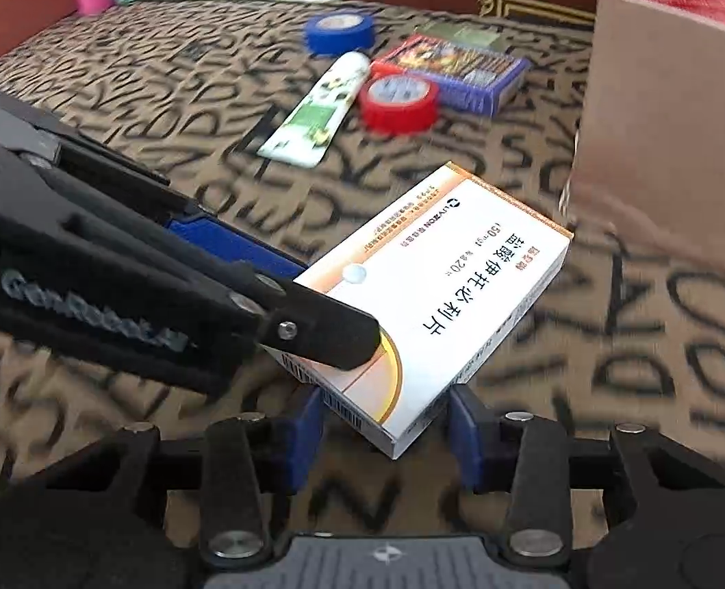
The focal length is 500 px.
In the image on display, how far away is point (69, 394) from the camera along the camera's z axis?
0.614ft

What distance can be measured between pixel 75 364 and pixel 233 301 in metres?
0.145

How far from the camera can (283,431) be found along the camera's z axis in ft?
0.317

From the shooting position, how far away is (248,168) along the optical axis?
281mm

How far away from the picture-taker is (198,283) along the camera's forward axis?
0.305ft

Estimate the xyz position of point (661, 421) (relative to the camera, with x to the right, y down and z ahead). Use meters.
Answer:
(0.109, 0.048, 0.161)

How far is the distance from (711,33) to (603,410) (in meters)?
0.142

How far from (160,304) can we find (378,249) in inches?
3.85

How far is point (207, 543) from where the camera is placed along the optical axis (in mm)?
58

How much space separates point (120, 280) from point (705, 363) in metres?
0.205

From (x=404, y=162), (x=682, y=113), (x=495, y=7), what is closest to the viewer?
(x=682, y=113)

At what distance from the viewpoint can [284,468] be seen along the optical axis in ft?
0.295

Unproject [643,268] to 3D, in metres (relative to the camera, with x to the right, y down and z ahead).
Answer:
(0.128, -0.011, 0.209)

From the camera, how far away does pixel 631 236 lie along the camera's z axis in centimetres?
22.2

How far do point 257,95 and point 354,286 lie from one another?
228mm

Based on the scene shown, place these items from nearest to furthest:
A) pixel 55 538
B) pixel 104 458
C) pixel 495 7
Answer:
1. pixel 55 538
2. pixel 104 458
3. pixel 495 7

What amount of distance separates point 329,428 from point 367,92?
0.205 meters

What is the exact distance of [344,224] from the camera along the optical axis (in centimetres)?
24.2

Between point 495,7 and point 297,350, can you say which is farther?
point 495,7

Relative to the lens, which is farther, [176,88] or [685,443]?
[176,88]

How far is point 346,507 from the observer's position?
15.5 centimetres

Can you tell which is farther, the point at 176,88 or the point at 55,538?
the point at 176,88

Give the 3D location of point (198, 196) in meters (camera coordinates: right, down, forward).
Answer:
(-0.091, -0.053, 0.269)
